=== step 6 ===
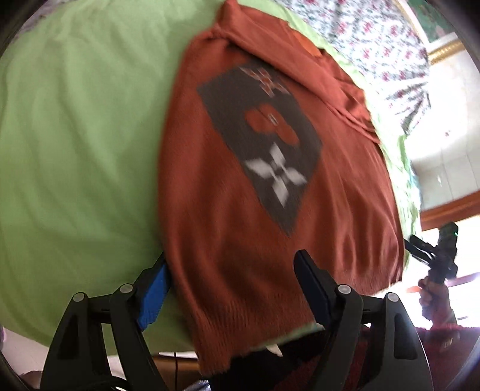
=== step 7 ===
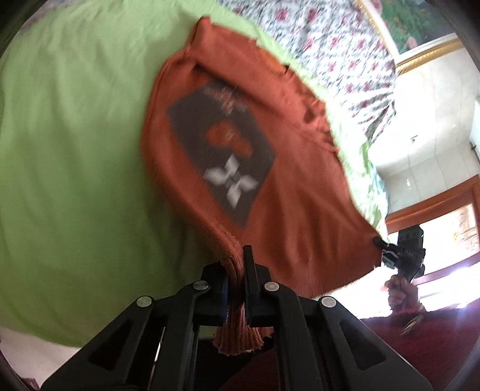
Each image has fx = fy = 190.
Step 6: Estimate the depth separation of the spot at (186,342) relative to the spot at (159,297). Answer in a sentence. It's 2.2 centimetres deeper.
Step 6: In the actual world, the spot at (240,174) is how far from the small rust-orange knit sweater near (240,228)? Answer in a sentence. I get 4.2 centimetres.
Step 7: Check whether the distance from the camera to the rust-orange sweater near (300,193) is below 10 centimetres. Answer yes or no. no
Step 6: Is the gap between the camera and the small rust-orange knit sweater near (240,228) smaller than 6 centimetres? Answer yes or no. no
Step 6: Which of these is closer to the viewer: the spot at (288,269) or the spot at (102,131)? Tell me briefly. Going with the spot at (102,131).
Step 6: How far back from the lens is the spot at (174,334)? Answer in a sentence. The camera is 10.2 centimetres from the spot at (174,334).
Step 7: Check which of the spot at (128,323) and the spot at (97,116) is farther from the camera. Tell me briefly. the spot at (97,116)
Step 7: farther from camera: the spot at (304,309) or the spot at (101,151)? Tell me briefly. Farther: the spot at (101,151)
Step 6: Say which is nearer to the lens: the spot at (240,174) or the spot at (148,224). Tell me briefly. The spot at (148,224).
